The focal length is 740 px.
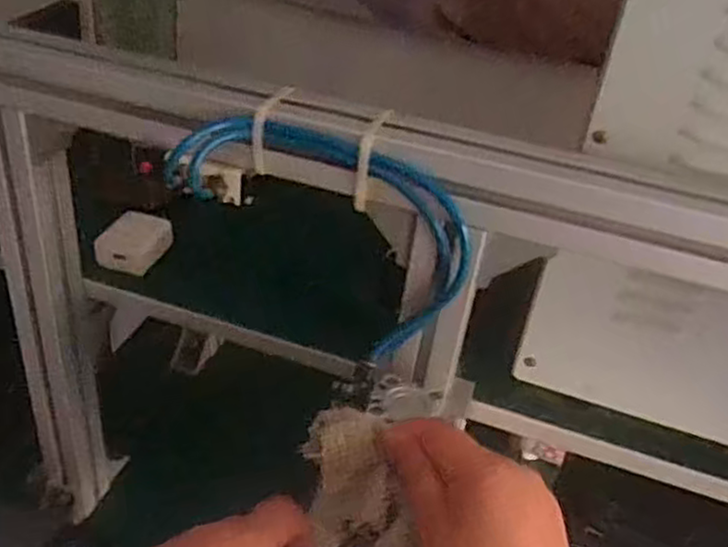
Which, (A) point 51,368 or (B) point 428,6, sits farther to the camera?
(B) point 428,6

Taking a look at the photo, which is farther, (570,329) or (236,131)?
(570,329)

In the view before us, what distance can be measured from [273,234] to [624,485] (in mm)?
382

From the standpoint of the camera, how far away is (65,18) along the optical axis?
2.626 ft

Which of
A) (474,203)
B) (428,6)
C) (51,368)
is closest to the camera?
(474,203)

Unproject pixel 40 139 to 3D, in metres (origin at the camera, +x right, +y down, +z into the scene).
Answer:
(-0.221, -0.091, 0.492)

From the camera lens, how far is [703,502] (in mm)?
515

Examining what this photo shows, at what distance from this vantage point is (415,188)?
0.410 metres

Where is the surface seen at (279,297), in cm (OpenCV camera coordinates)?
(-8.5, 2.4, 73.1)

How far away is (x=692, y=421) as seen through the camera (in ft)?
1.646

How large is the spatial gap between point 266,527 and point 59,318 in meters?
0.314

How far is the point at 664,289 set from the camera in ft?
1.534

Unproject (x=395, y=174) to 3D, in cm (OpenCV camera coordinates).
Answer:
(1.7, -5.5, 40.9)

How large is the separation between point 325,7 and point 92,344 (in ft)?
1.318

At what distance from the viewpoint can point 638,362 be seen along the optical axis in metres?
0.500

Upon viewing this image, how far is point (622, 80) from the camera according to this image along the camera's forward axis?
0.415m

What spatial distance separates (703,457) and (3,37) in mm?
546

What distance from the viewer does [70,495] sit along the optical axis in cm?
69.8

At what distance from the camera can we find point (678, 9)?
0.390 metres

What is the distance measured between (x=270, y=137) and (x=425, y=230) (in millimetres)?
104

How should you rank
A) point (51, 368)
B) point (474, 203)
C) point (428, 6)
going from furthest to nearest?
point (428, 6) > point (51, 368) > point (474, 203)

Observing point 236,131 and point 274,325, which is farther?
point 274,325
